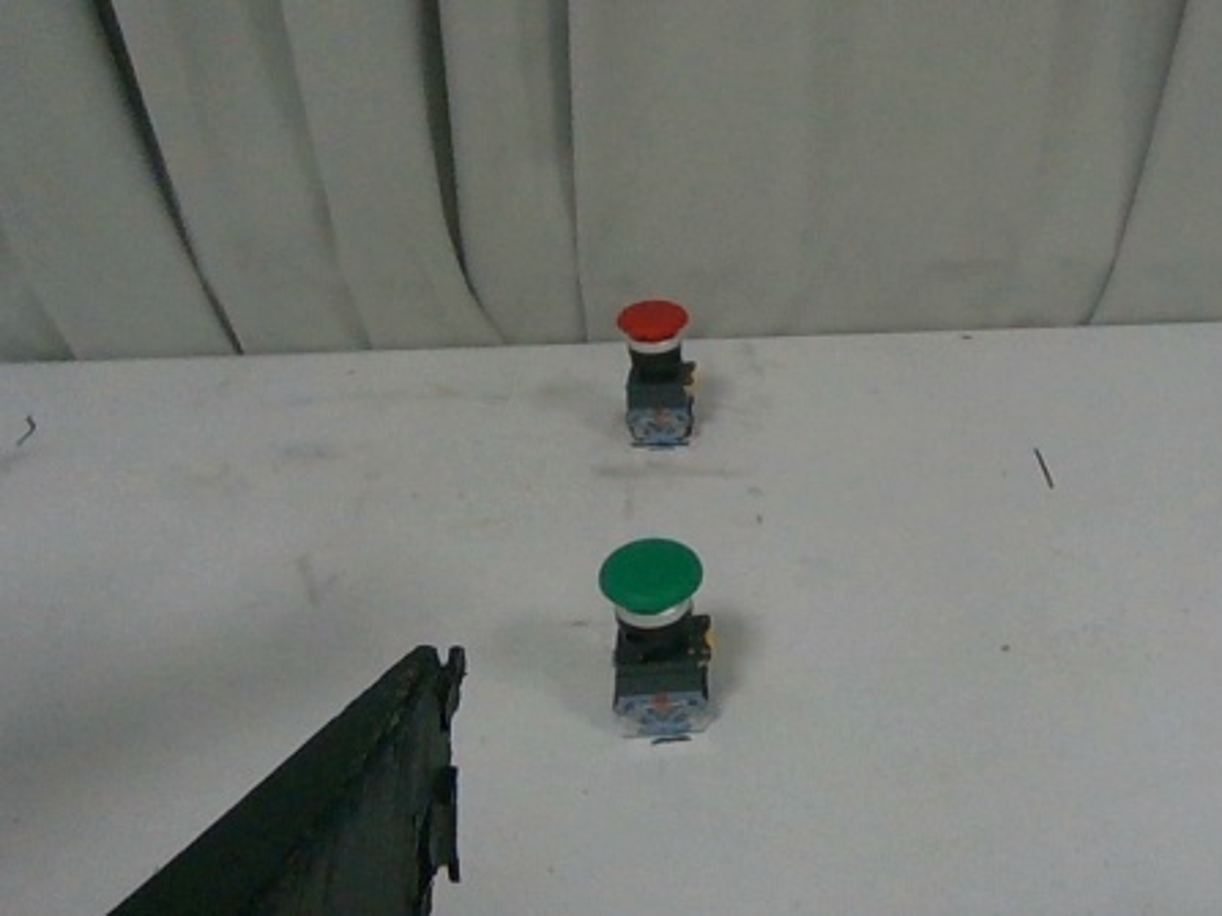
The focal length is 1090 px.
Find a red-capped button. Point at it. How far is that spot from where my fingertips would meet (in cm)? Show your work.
Where the fingertips would meet: pixel (852, 651), depth ≈ 10.0 cm
Red-capped button: pixel (646, 324), depth ≈ 58.1 cm
Ahead = object depth − fingertip depth = 58.1 − 10.0 = 48.1 cm
Right of the fingertips ≈ -7.2 cm
Down from the fingertips ≈ -6.7 cm
Straight-line distance = √(ahead² + right² + down²) = √(48.1² + (-7.2)² + (-6.7)²) = 49.1 cm
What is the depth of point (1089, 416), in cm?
63.0
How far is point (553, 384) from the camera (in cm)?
67.3
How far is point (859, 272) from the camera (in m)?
0.69
